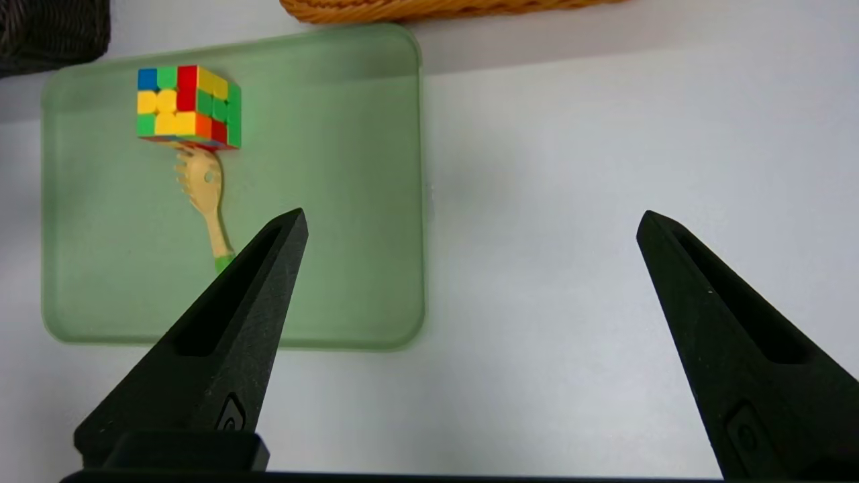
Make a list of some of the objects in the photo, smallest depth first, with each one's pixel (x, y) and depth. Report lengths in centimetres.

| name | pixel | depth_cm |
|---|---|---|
| colorful puzzle cube | [190, 105] | 33.6 |
| green tray | [331, 118] | 37.2 |
| wooden spaghetti spoon | [200, 176] | 38.6 |

